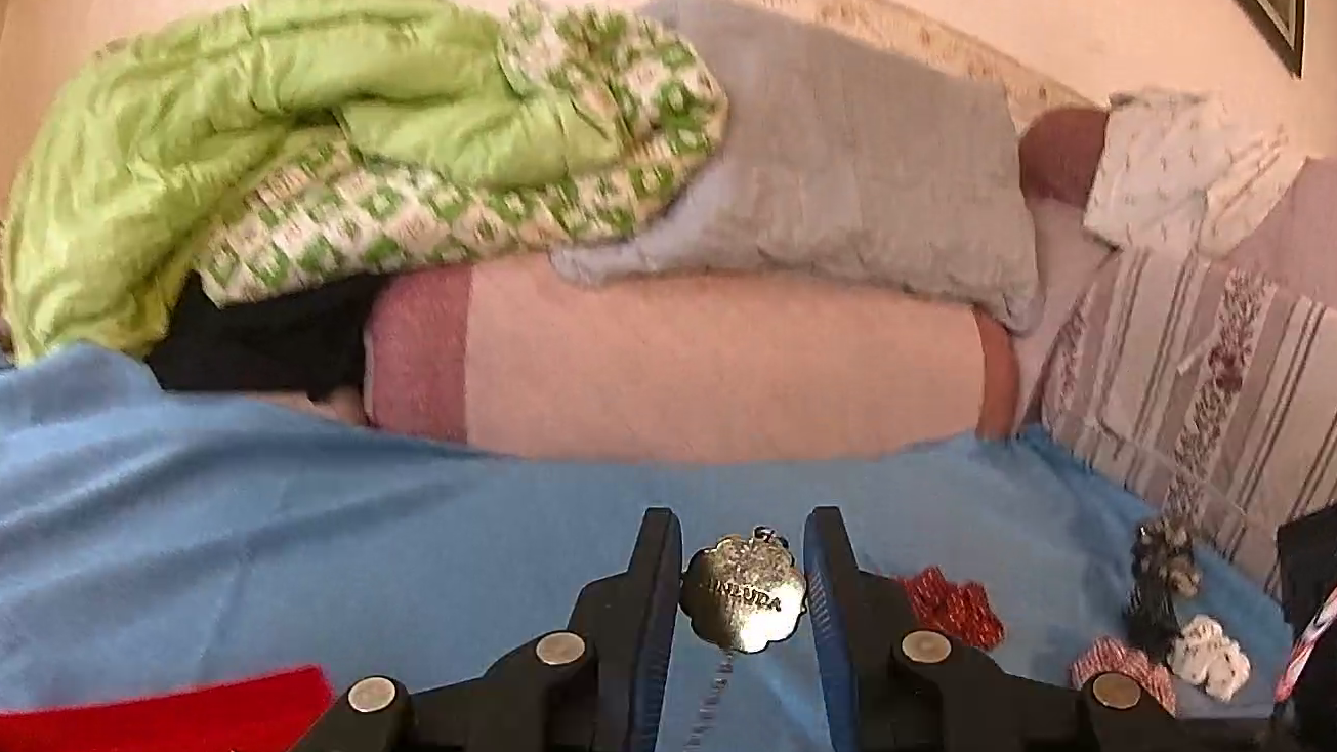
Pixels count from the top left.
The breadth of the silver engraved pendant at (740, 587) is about 2 centimeters.
